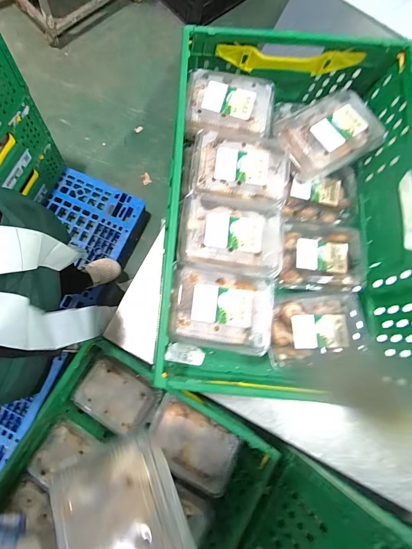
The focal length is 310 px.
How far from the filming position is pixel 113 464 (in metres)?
0.314

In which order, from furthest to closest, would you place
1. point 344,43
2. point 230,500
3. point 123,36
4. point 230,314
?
point 123,36, point 230,500, point 344,43, point 230,314

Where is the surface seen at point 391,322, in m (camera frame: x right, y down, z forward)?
(0.304, 0.078, 0.622)

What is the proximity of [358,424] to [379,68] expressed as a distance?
2.233 feet

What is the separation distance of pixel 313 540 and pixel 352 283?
0.408 metres

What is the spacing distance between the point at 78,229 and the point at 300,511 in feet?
3.882

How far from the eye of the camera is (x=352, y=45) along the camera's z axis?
0.595 m

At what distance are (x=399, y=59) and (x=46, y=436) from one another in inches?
39.84

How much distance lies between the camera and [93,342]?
56.7 centimetres

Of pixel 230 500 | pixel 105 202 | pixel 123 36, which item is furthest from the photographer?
pixel 123 36

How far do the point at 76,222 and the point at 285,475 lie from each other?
45.21 inches

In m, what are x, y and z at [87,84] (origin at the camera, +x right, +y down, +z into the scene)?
(-0.675, -1.063, 1.595)

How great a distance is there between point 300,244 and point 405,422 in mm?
394

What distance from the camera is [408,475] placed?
2.188 feet

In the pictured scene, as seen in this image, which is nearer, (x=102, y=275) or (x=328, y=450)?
(x=328, y=450)

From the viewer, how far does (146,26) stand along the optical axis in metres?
1.700

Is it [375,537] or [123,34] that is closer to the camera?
[375,537]

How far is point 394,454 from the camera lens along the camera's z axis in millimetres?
680

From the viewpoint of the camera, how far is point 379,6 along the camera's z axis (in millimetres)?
931

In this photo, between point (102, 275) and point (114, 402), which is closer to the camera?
point (114, 402)

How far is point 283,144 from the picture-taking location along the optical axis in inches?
23.90

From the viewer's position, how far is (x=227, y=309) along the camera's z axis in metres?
0.513

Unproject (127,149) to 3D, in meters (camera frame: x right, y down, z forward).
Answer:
(-0.431, -0.661, 1.552)
